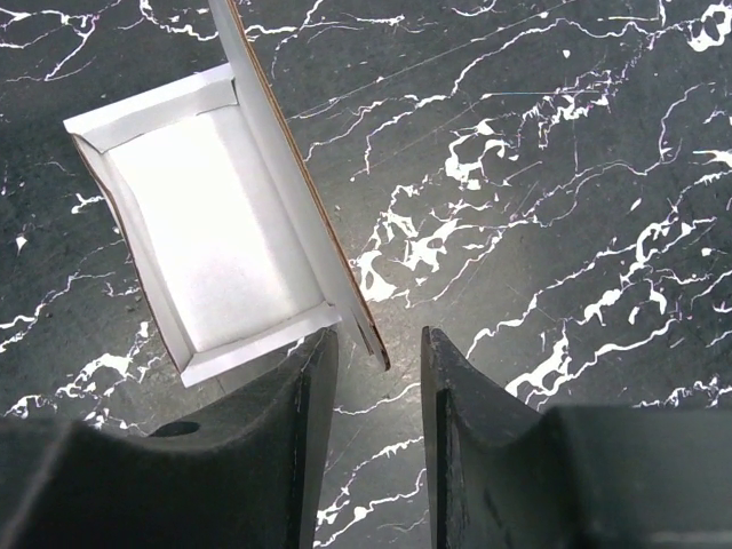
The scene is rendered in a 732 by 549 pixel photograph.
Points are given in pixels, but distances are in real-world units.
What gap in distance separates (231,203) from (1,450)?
0.238 m

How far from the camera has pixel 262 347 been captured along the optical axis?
245 mm

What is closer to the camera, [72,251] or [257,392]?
[257,392]

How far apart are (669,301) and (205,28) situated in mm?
314

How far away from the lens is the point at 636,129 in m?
0.300

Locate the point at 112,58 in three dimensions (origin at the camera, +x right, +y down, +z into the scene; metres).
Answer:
(-0.127, -0.109, 0.259)

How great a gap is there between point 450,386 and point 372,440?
0.190 metres

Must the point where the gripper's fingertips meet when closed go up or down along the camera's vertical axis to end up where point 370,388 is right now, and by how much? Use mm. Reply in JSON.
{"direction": "down", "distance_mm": 43}

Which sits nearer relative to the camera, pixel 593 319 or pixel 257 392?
pixel 257 392

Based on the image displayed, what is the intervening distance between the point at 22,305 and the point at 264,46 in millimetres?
178

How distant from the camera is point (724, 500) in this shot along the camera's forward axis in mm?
29

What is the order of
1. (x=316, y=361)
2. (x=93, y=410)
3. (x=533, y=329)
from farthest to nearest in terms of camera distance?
(x=533, y=329) → (x=93, y=410) → (x=316, y=361)

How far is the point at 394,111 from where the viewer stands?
27.9 centimetres

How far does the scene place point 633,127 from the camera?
11.79 inches

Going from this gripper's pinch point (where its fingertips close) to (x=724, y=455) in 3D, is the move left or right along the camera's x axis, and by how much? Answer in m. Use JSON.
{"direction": "right", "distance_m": 0.020}

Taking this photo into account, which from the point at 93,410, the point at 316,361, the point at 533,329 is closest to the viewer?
the point at 316,361

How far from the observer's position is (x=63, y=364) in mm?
251

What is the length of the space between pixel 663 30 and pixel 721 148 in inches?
3.35

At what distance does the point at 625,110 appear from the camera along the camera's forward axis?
299 mm

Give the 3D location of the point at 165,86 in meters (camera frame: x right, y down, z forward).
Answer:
(-0.093, -0.087, 0.238)

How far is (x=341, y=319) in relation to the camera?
263 millimetres

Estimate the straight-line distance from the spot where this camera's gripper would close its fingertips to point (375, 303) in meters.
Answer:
0.124

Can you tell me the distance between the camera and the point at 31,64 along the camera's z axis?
0.835 feet

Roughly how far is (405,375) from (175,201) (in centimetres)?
15.1

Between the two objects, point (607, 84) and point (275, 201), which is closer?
point (275, 201)

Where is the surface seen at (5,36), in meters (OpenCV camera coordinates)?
(-0.175, -0.116, 0.253)

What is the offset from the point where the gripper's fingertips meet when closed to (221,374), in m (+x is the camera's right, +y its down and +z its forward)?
(-0.077, 0.032, 0.110)
